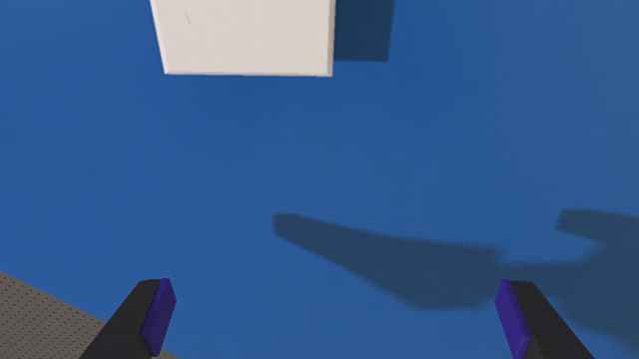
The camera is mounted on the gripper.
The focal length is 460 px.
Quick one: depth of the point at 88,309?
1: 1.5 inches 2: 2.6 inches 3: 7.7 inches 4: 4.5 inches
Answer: 3: 7.7 inches
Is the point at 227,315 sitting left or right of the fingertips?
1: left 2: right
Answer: 1: left
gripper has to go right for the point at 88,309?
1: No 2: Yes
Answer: 1: No
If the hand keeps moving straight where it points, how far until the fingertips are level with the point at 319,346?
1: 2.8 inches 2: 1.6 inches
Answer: 2: 1.6 inches
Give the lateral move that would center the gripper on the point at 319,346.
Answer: left 0.2 inches
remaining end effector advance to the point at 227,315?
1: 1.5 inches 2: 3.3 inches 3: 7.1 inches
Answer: 1: 1.5 inches
